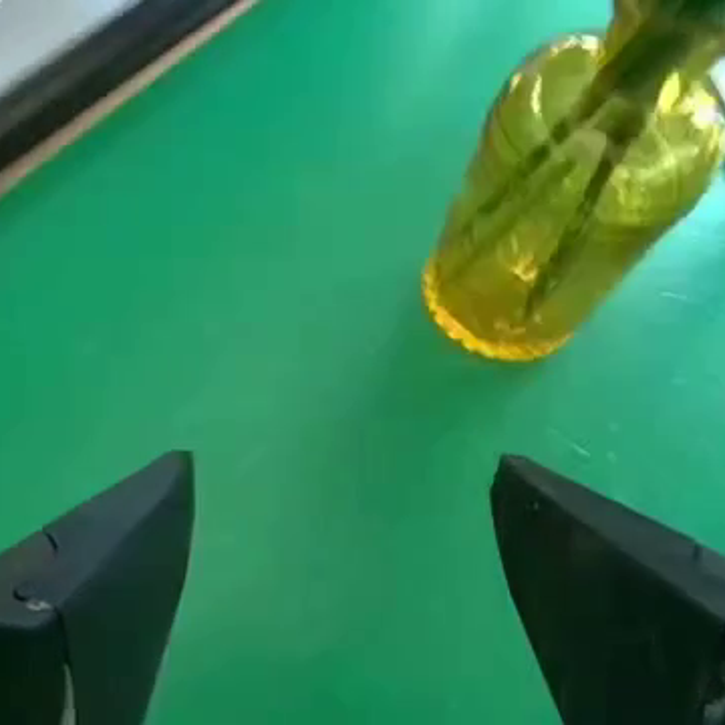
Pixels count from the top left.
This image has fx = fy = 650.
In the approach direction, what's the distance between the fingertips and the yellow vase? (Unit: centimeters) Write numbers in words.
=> Nine centimetres
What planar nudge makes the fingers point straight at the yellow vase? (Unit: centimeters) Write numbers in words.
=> Right: seven centimetres, up: four centimetres
